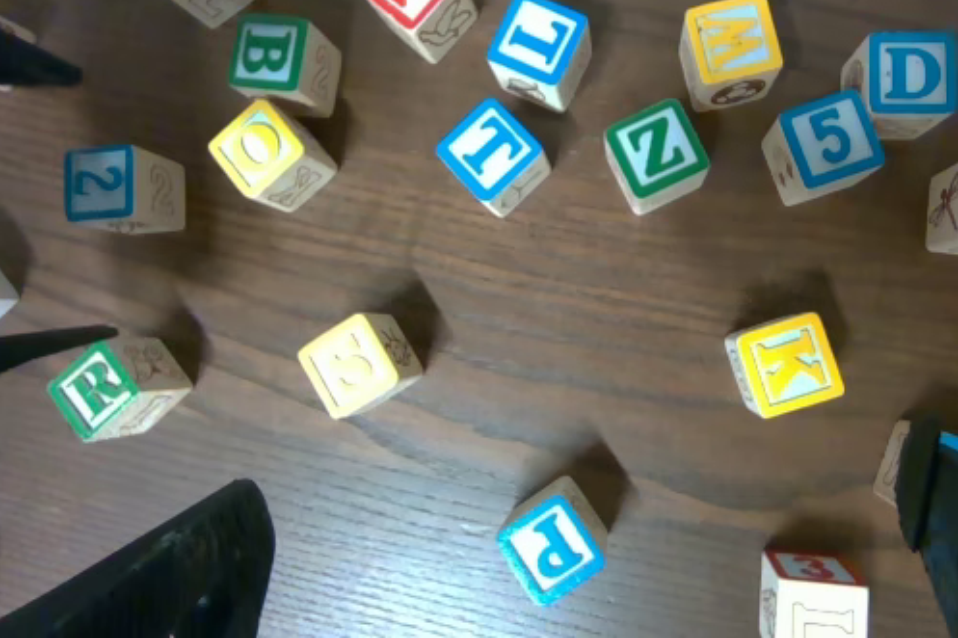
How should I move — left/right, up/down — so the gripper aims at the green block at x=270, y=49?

Left: 118 mm, then up: 55 mm

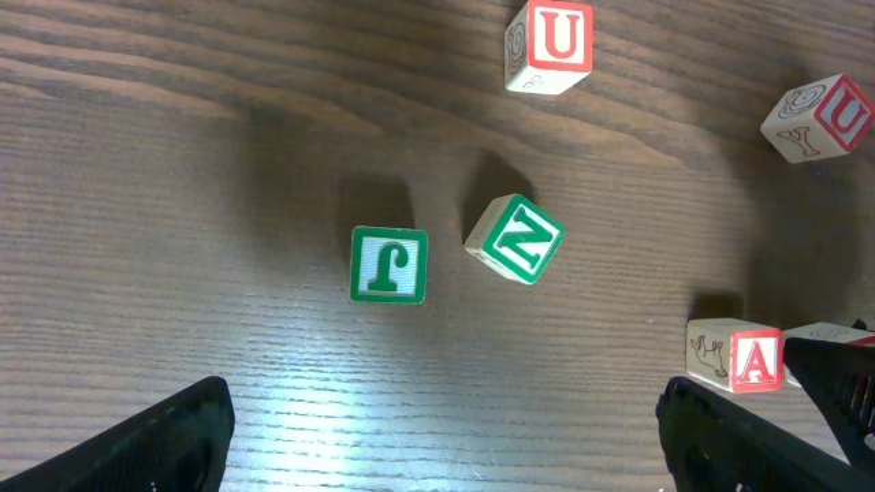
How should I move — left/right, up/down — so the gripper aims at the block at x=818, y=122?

Right: 187 mm, then up: 32 mm

